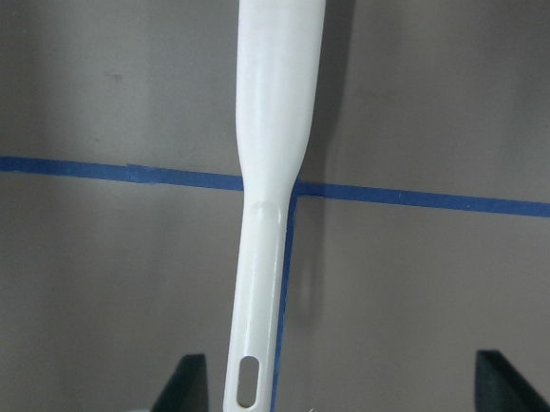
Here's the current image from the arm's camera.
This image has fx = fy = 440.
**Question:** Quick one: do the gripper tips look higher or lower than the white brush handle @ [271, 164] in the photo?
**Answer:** Lower.

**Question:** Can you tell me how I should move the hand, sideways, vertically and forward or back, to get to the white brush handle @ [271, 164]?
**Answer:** 3.0cm left, 7.2cm up and 6.7cm forward.

